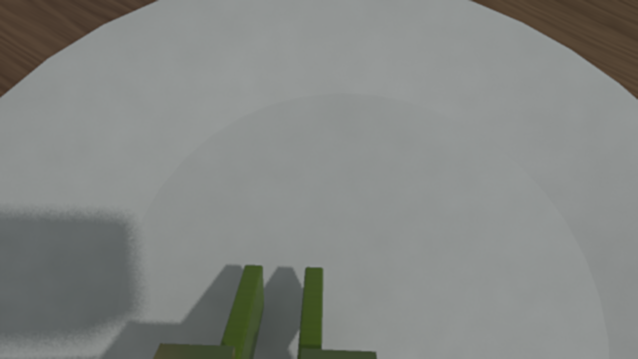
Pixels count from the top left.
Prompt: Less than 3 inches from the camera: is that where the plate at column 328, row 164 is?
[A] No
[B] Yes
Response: A

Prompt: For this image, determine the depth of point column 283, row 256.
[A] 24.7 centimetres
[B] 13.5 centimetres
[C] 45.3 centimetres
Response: B

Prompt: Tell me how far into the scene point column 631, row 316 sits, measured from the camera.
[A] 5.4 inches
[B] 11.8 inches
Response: A

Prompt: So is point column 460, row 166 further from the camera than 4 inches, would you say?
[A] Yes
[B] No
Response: A

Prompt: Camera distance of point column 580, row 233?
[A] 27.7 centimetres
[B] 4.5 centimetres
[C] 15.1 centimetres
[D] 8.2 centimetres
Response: C

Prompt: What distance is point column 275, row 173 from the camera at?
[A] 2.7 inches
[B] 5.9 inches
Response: B

